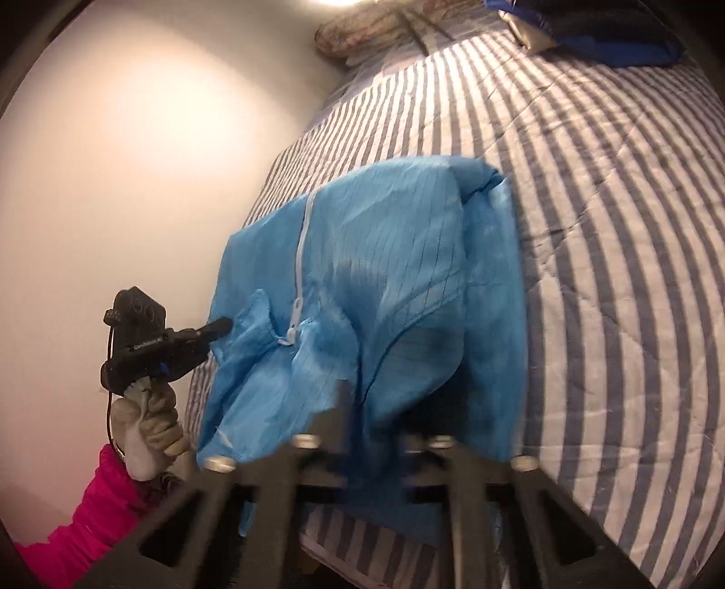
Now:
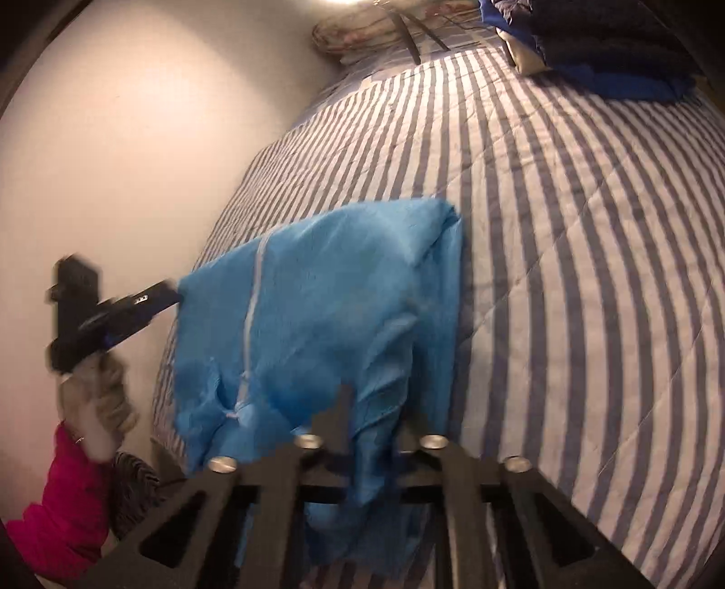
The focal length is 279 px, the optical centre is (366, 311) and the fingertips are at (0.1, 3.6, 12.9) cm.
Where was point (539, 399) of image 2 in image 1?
[613, 334]
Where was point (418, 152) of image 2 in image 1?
[448, 129]
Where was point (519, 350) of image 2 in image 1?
[585, 288]
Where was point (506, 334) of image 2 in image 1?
[570, 276]
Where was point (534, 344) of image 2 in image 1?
[597, 281]
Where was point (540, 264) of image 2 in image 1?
[588, 211]
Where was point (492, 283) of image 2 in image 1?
[548, 232]
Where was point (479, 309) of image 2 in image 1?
[540, 257]
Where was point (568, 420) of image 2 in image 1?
[644, 352]
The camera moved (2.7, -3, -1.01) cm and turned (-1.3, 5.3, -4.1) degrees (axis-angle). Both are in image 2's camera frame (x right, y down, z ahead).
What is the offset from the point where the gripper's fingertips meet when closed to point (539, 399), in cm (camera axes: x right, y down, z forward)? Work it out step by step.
Same point in image 1: (613, 334)
Lens distortion: too large to triangulate
Depth by eye: about 12.9 cm
Right of the camera: about 9.8 cm
Down from the camera: about 5.0 cm
Offset = (right, down, depth) - fingertips = (9.8, 5.0, 12.9) - (0.1, 3.6, 12.9) = (9.7, 1.4, 0.0) cm
Between the fingers? no
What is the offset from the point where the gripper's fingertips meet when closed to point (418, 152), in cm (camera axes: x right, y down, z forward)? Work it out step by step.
Same point in image 1: (448, 129)
Lens distortion: too large to triangulate
Depth by eye: about 27.1 cm
Right of the camera: about 5.8 cm
Down from the camera: about -17.8 cm
Offset = (right, down, depth) - fingertips = (5.8, -17.8, 27.1) - (0.1, 3.6, 12.9) = (5.7, -21.4, 14.2) cm
Between the fingers? no
